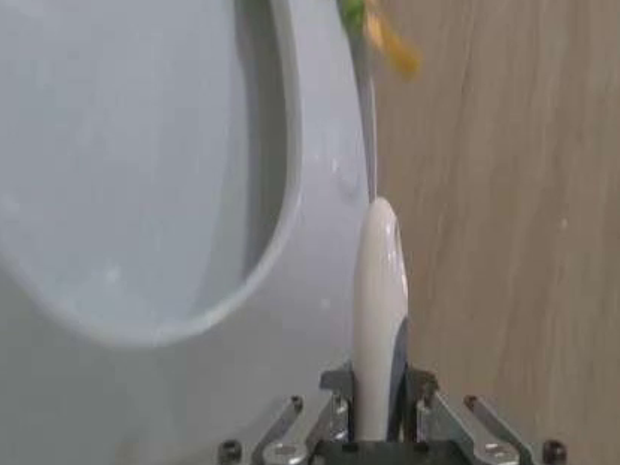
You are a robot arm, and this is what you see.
For pixel 64,60 and pixel 556,422, which is farther from the camera? Pixel 556,422.
In this picture, how far from the camera is pixel 227,103 in inches? About 14.9 inches.
Using depth, how far is pixel 556,422 from pixel 194,247 in inches? About 17.4 inches.
